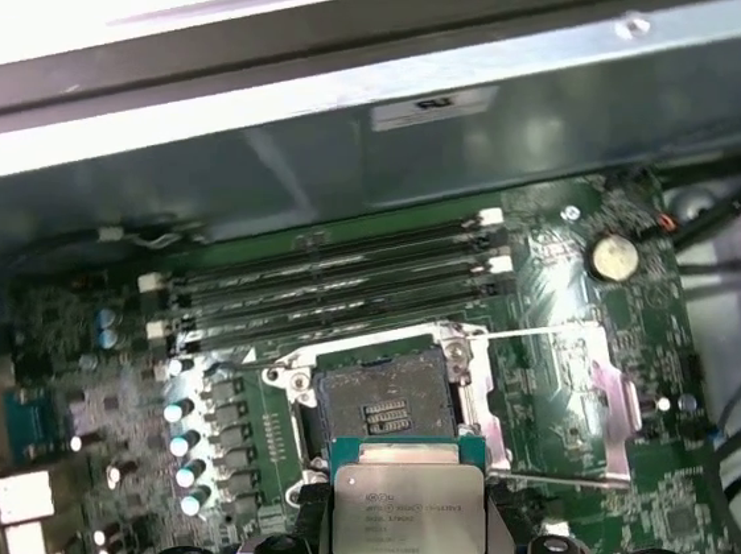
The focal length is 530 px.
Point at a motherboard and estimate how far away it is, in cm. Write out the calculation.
Pixel: (192, 379)
Opposite edges: (47, 472), (699, 366)
Size in pixels = √((699 - 47)² + (472 - 366)²) = 661 px
Actual size ≈ 28.2 cm
Depth = focal length · actual size / size in pixels = 530 · 28.2 / 661 = 22.6 cm
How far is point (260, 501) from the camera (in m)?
0.234
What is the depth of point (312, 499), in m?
0.141
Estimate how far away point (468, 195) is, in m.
0.236
